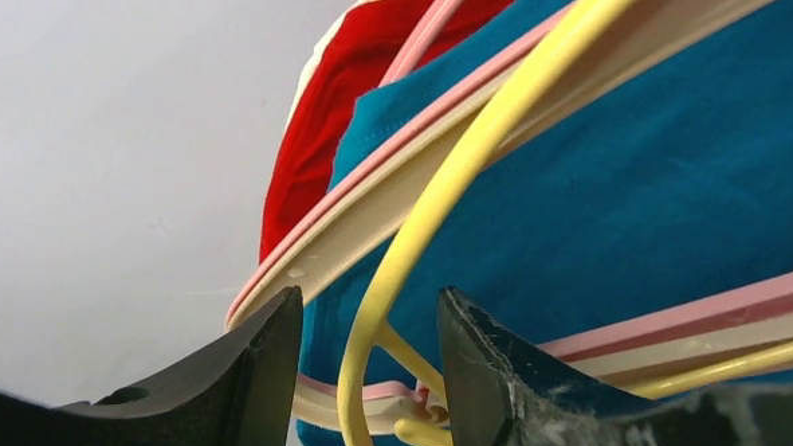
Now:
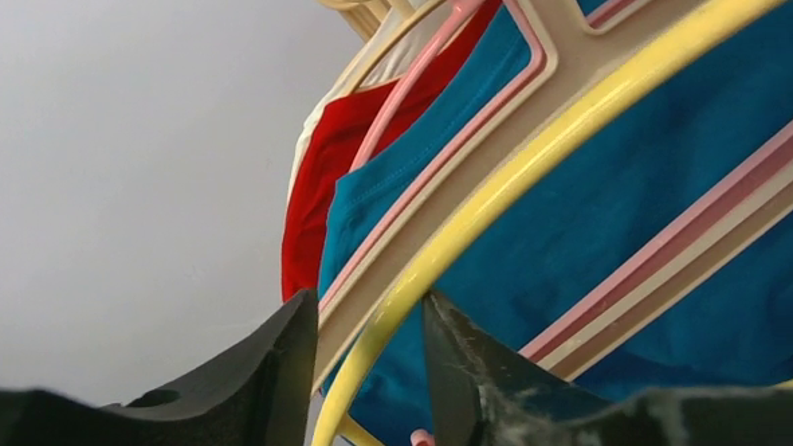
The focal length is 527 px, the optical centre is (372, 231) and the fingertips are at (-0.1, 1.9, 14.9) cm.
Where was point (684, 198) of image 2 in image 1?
out of view
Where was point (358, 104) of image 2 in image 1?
[392, 13]
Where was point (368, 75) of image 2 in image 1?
out of view
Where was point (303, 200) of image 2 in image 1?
[302, 141]
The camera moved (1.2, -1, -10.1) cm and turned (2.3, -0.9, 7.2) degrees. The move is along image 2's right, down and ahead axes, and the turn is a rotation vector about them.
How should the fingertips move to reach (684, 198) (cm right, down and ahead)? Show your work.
Match in image 1: out of view, so can't triangulate
Estimated depth ≈ 27.6 cm
Right of the camera ≈ 16.6 cm
Down from the camera ≈ -1.8 cm
From the fingertips = (right, down, depth) − fingertips = (16.6, -1.8, 27.6) − (-0.1, 1.9, 14.9) = (16.7, -3.7, 12.7) cm
Would the fingertips close on that exact spot? no
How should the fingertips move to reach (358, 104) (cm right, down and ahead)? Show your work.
Match in image 1: (392, 13)
Lens distortion: small
Corrected for the turn = (392, 13) rotated by (-2.3, 0.9, -7.2) degrees = (374, 36)
Shift in y = 36 − 104 = -68 px
Pixels from centre = 36 − 231 = -195 px
Depth = (focal length × move down − pixels from centre × move ahead) / shift = (527 × (-1) − (-195) × (-10.1)) / (-68) = (-527 − 1969.5) / (-68) = -2496.5 / (-68) = 36.7 cm
Right of the camera = (x − centre x) × depth / focal length = (358 − 372) × 36.7 / 527 = -1.0 cm
Down from the camera = (y − centre y) × depth / focal length = (104 − 231) × 36.7 / 527 = -8.8 cm
From the fingertips = (right, down, depth) − fingertips = (-1.0, -8.8, 36.7) − (-0.1, 1.9, 14.9) = (-0.9, -10.7, 21.8) cm
Would the fingertips close on that exact spot? no
